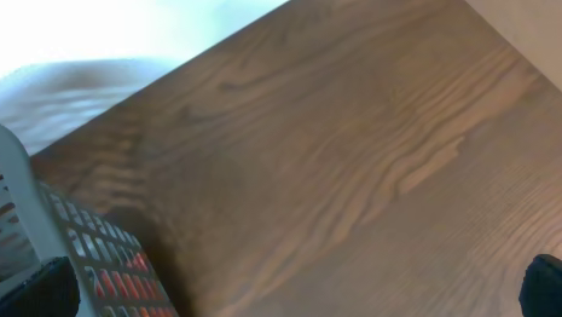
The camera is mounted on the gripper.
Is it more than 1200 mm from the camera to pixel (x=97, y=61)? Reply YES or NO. NO
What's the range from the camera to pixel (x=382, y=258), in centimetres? 49.0
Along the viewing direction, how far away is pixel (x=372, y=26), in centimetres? 59.7
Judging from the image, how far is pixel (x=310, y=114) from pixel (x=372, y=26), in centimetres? 17.7
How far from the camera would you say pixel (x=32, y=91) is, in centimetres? 50.8
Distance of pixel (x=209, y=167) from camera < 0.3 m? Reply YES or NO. NO
